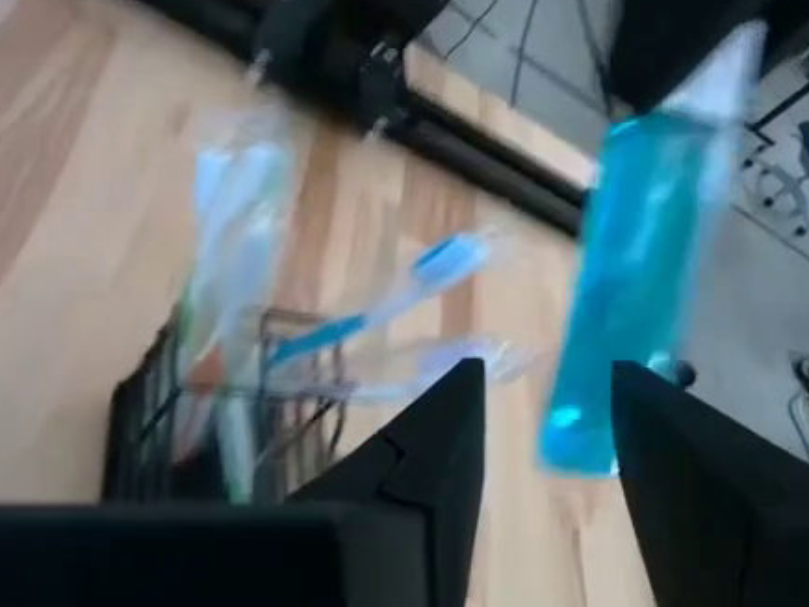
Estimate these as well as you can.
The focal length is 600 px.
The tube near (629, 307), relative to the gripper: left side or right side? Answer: right
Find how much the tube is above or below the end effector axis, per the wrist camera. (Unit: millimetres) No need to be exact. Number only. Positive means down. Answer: -13
